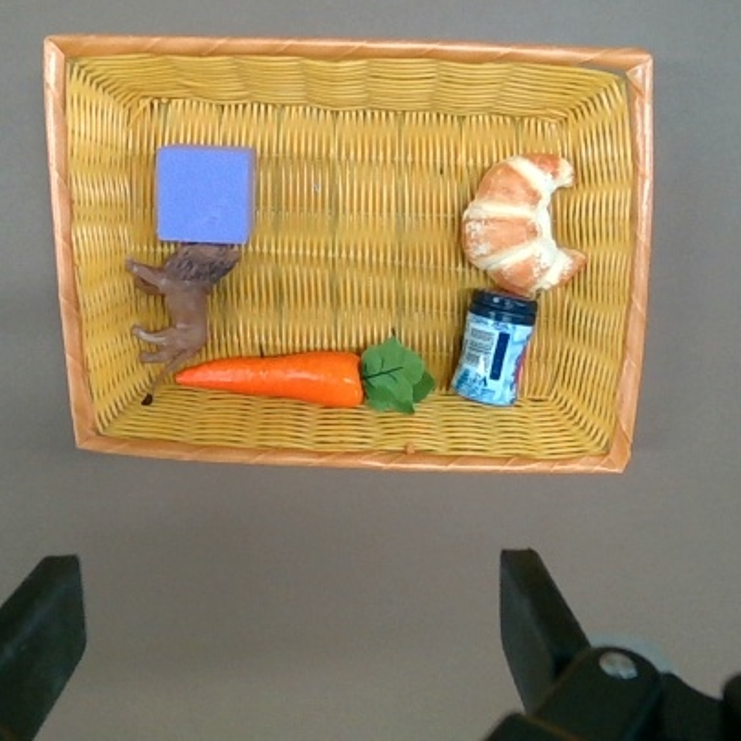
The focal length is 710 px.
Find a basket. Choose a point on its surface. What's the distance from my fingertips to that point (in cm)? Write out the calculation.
Where the fingertips would meet: at (294, 562), depth ≈ 16.4 cm
Basket: at (376, 136), depth ≈ 51.7 cm
Ahead = object depth − fingertip depth = 51.7 − 16.4 = 35.3 cm
Right of the fingertips ≈ 3.7 cm
Down from the fingertips ≈ -18.1 cm
Total distance = √(ahead² + right² + down²) = √(35.3² + 3.7² + (-18.1)²) = 39.8 cm
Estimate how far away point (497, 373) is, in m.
0.507
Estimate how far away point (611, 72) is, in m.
0.462
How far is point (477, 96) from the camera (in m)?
0.489
